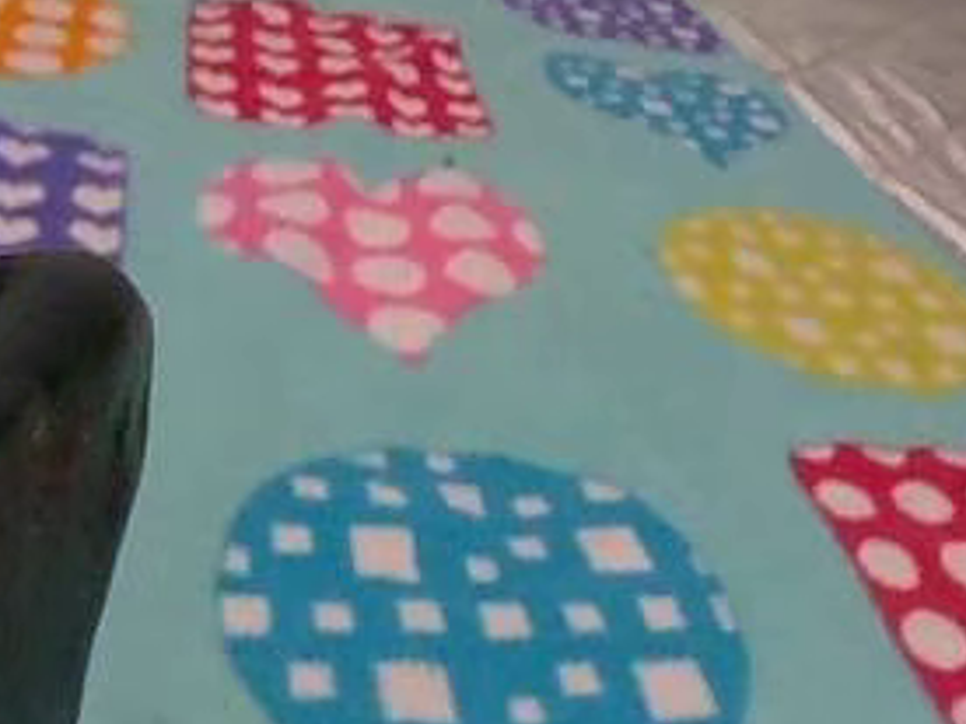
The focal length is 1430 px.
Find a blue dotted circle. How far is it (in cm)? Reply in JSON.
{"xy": [484, 638], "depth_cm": 33.3}
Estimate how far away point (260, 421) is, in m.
0.39
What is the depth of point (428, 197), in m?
0.54
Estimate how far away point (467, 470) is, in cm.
39.3
